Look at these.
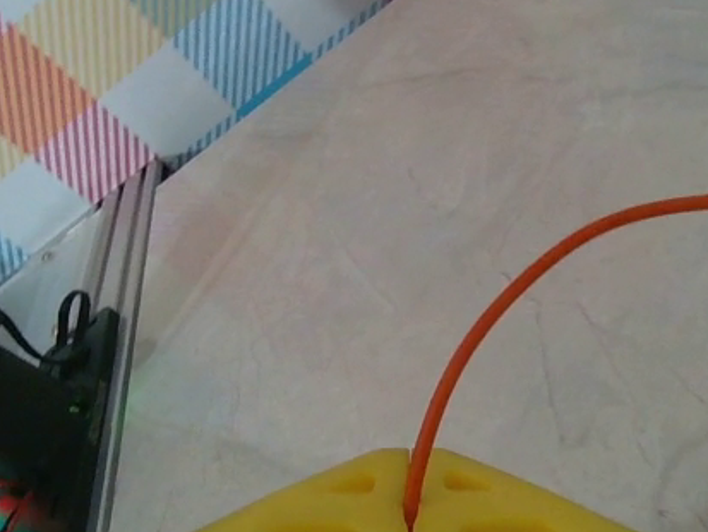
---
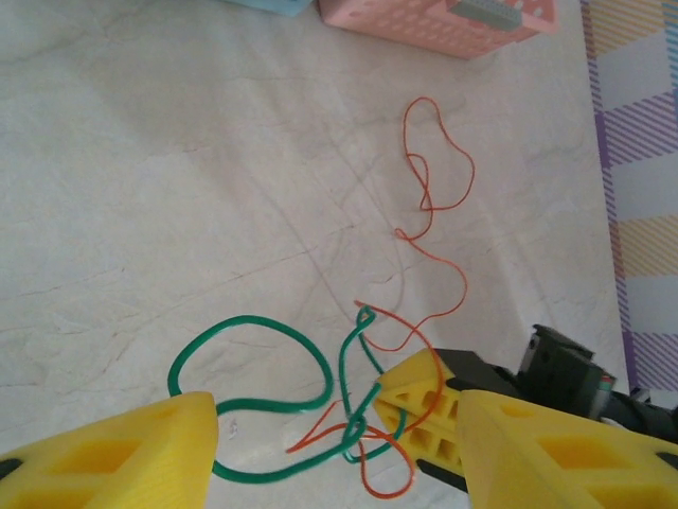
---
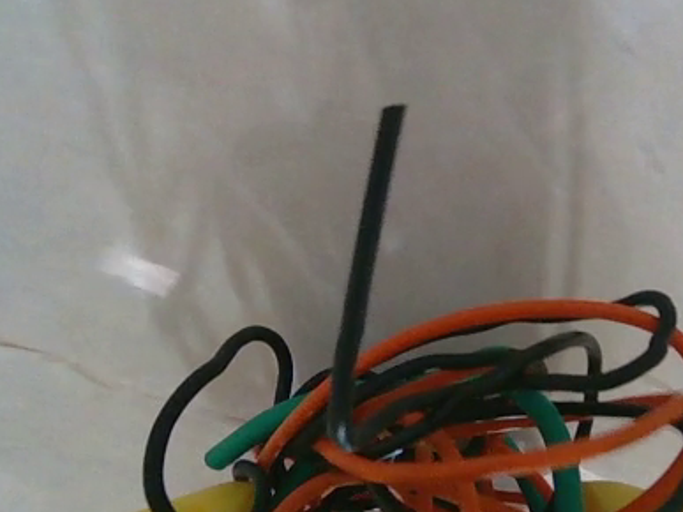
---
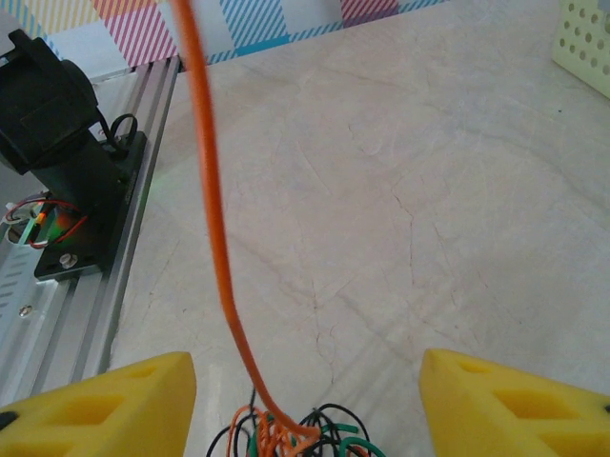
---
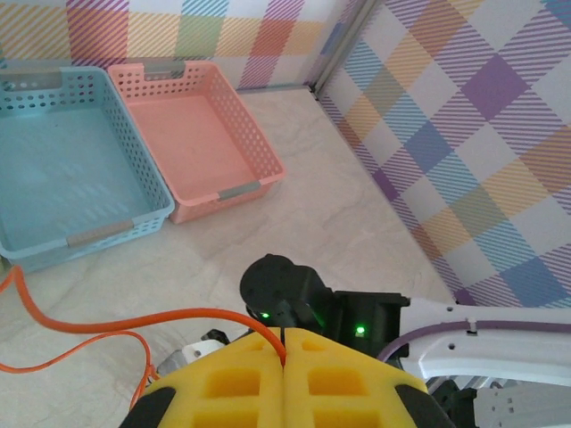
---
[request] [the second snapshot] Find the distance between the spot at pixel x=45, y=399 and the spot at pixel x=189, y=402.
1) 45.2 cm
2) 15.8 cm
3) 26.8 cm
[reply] 2)
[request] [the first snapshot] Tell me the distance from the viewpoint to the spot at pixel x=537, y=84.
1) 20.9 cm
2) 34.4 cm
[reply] 2)
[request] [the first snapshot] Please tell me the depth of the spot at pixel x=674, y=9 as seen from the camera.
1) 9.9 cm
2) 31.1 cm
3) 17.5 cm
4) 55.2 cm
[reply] 2)
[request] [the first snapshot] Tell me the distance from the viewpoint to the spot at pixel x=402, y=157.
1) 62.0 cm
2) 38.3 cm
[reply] 2)
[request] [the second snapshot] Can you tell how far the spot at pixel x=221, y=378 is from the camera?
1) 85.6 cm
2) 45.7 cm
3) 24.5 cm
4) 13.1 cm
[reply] 3)
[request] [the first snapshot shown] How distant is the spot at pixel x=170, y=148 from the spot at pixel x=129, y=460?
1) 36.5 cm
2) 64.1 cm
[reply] 1)
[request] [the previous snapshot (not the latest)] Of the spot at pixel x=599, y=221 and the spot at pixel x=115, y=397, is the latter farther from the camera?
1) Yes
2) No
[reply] 2)
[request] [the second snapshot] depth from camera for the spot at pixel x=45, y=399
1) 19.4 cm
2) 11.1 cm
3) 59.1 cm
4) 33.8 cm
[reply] 1)
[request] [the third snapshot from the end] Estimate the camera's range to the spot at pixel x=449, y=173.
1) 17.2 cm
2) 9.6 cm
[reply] 2)
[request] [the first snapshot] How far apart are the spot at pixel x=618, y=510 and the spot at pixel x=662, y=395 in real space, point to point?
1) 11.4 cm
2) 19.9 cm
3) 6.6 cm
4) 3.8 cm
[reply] 4)
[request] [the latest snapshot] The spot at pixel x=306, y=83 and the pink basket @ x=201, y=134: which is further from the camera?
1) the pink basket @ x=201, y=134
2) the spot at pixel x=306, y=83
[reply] 2)
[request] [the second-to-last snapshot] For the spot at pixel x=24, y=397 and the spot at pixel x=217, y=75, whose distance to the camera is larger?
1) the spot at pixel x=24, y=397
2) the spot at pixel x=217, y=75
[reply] 2)
